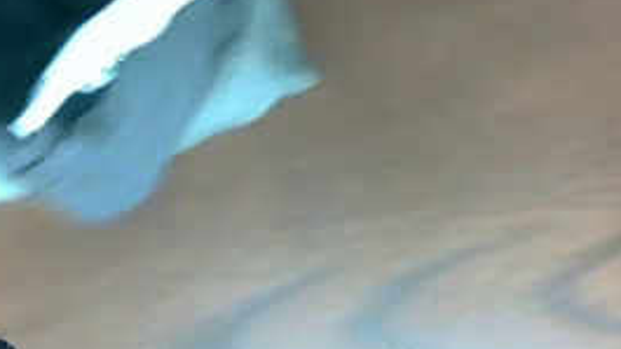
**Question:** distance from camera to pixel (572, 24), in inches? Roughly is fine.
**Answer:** I'd estimate 18 inches.

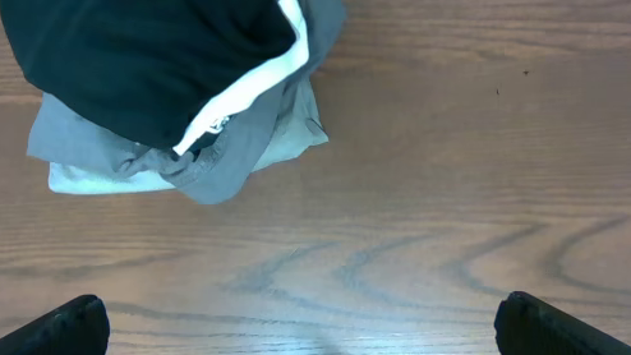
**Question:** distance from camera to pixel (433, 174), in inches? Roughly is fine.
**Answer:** I'd estimate 17 inches.

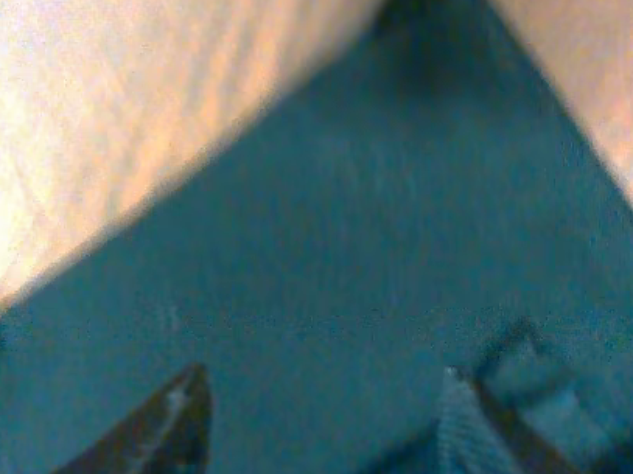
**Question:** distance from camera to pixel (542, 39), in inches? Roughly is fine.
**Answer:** I'd estimate 7 inches.

